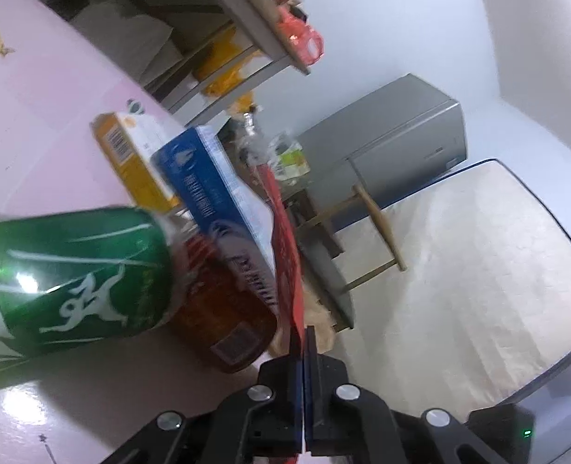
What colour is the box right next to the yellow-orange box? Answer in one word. Blue
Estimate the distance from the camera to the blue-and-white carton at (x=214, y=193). Roughly 25.3 cm from the viewpoint.
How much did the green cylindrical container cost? I can't tell its price from the photo.
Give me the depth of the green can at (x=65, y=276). 8.2 cm from the camera.
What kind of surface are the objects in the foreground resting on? A pale, pinkish-white surface
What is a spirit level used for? Checking whether a surface is level
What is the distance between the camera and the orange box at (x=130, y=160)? It's about 23.3 cm away.
